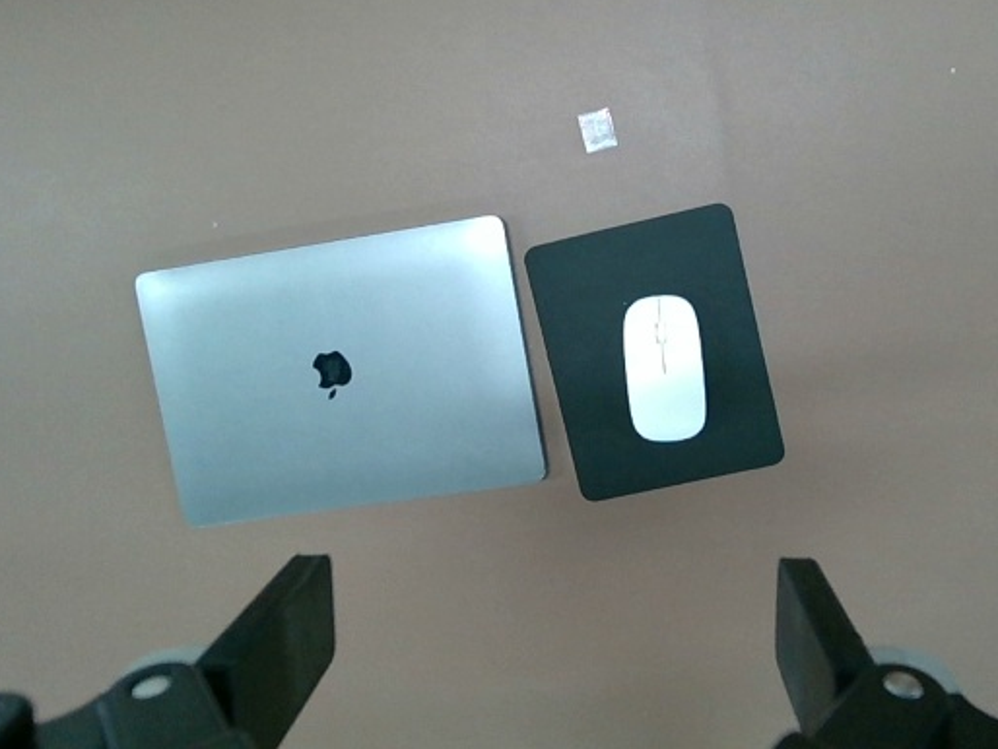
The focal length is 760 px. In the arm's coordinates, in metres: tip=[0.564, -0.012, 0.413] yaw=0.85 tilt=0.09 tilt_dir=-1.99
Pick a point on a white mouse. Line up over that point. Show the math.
White mouse: pixel (665, 371)
Going straight down, the gripper lands at: (636, 311)
Error right in the picture ≈ 0.021 m
Error up in the picture ≈ -0.045 m
Picture right, in the arm's axes = (cos(yaw), sin(yaw)) = (cos(0.85), sin(0.85)) = (0.660, 0.751)
Picture up, in the arm's axes = (-sin(yaw), cos(yaw)) = (-0.751, 0.660)
Move = error right × picture right + error up × picture up = 0.021 × (0.660, 0.751) + (-0.045) × (-0.751, 0.660) = (0.048, -0.014) m
New position = tip + move = (0.564, -0.012) + (0.048, -0.014) = (0.612, -0.026) m
Length of the move = √(0.048² + (-0.014)²) = 0.050 m
Lined up to begin with (within 0.02 m)? 0.050 ≥ 0.02, so no
